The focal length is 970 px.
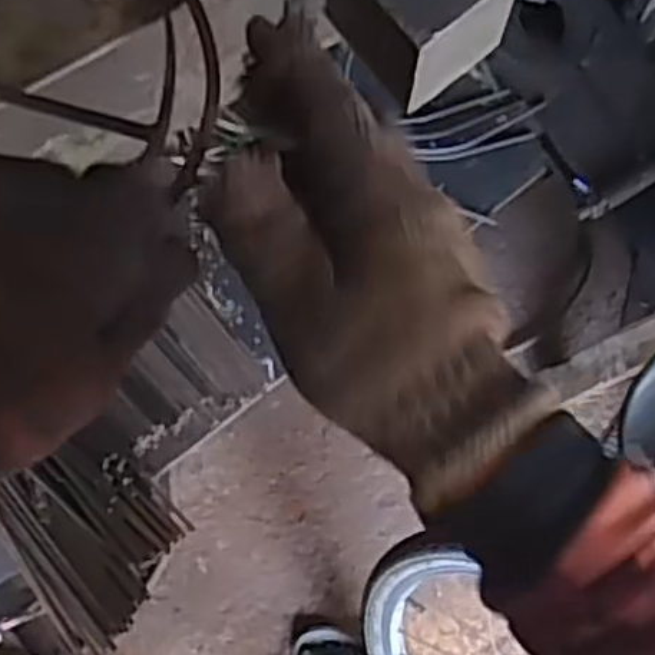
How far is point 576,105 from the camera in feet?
3.334

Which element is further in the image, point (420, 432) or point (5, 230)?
point (420, 432)

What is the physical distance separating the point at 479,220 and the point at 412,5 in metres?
0.644

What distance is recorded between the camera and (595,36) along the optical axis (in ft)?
3.328

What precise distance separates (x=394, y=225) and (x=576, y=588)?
0.449 feet

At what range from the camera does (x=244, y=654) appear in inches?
49.48

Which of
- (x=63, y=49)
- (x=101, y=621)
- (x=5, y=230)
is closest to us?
(x=5, y=230)

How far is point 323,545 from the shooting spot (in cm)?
127.7

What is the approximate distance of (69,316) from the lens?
29.1cm

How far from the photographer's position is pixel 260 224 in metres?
0.322

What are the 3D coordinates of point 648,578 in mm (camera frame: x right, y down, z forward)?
(109, 85, 313)

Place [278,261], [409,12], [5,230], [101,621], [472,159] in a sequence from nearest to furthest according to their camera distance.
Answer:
[5,230] < [278,261] < [409,12] < [101,621] < [472,159]

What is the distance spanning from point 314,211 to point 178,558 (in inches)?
40.16

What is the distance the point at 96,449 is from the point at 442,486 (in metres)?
0.611

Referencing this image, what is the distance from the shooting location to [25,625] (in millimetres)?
1063

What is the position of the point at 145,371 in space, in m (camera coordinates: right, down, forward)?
(-0.160, 0.042, 0.882)

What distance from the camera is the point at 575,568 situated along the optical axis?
0.314 metres

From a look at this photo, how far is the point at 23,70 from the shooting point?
39.6 centimetres

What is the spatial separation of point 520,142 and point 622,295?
0.444 metres

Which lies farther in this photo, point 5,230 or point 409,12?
point 409,12

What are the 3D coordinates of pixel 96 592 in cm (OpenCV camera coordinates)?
(-20.6, 23.8, 86.5)

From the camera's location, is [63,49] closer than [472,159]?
Yes

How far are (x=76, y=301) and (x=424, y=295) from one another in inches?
4.33
